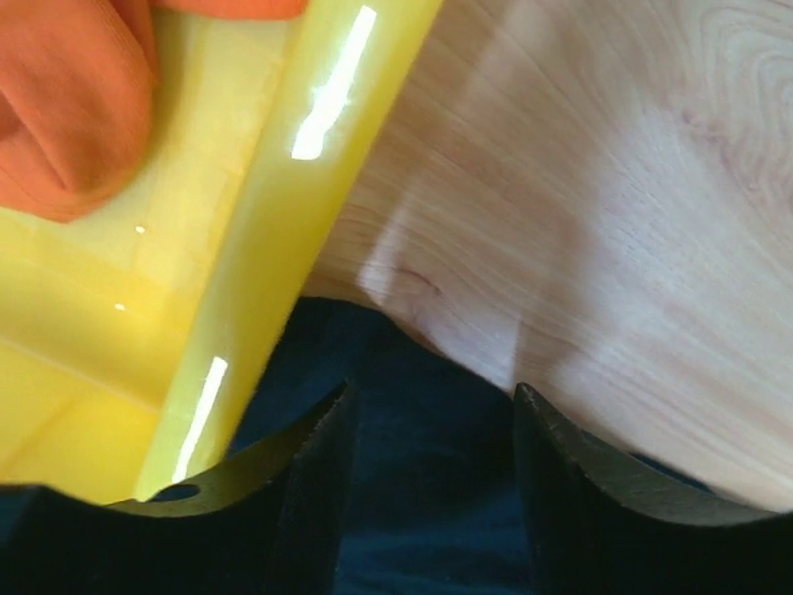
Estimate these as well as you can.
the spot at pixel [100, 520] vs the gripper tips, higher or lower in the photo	lower
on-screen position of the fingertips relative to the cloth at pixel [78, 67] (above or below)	below
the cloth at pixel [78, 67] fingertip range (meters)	0.11
